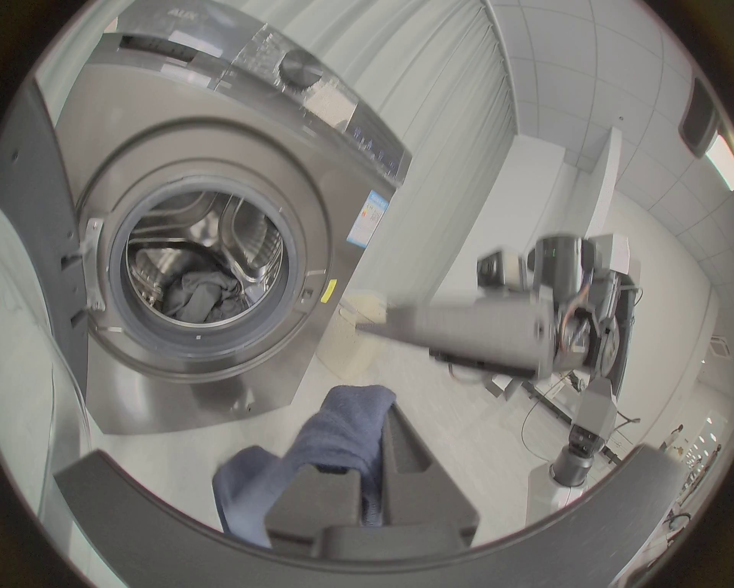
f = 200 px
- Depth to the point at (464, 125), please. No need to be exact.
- The camera is 116 cm from the point at (464, 125).
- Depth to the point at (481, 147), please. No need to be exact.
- The camera is 149 cm from the point at (481, 147).
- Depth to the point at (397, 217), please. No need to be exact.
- The camera is 129 cm from the point at (397, 217).
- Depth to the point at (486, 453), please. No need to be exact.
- The camera is 77 cm from the point at (486, 453).
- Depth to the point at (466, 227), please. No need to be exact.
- The camera is 214 cm from the point at (466, 227).
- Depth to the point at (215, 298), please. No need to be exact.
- The camera is 41 cm from the point at (215, 298).
